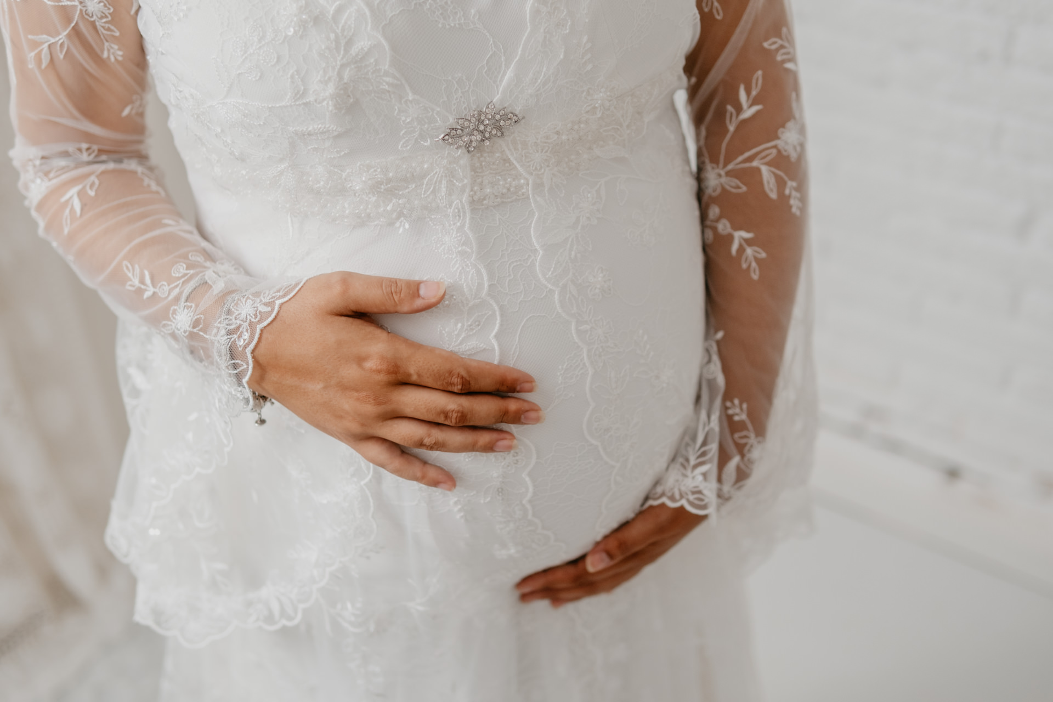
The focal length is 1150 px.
Next: overall length of the rhinestone brooch located at (479, 128). In centimetres, please. Return JSON.
=> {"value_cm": 6.0}
What's the camera depth reading for the rhinestone brooch located at (479, 128)? In centimetres, please. Return JSON.
=> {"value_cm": 81.0}
